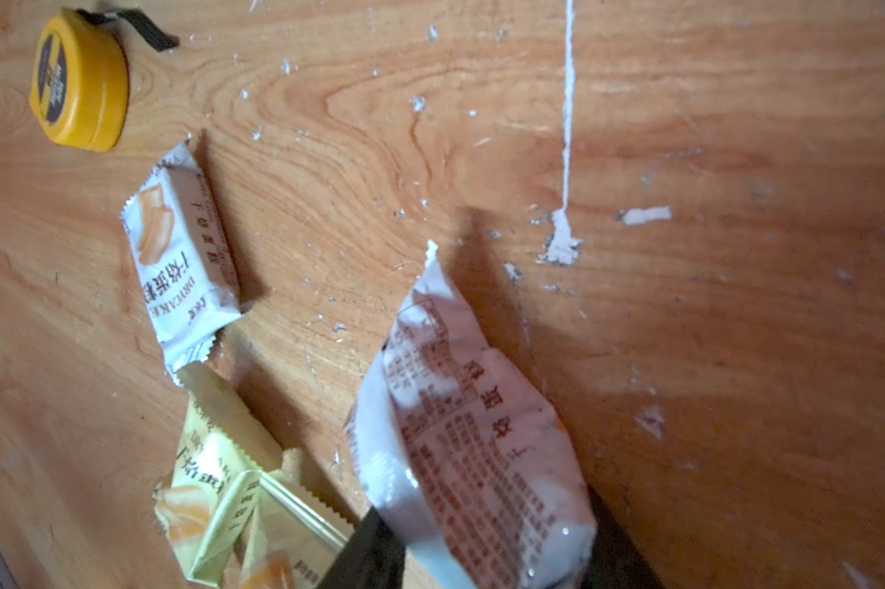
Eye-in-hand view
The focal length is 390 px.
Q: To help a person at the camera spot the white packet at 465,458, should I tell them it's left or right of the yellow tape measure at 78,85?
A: Right
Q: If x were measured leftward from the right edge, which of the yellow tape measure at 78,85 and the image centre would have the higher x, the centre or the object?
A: The object
